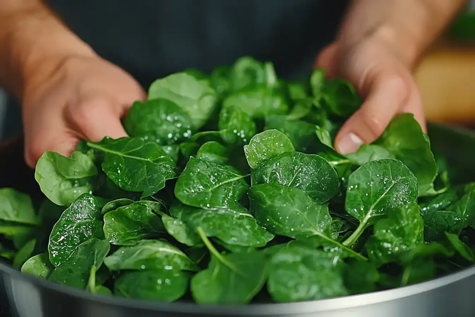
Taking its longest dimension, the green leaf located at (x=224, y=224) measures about 7.4 cm.
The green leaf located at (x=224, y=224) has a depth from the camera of 50.7 cm.
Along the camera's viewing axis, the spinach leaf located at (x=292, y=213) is 51.6 cm out.
